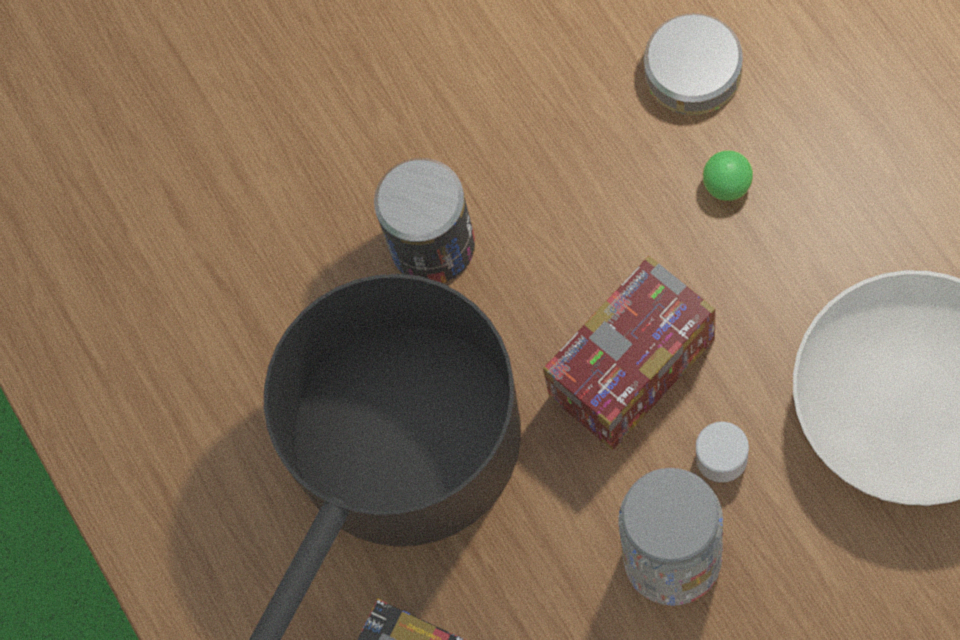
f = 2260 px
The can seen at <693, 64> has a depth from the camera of 1.94 metres.
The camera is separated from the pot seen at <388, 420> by 1.89 metres.
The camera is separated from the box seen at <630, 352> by 1.82 metres.
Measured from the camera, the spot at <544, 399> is 1.89 metres away.
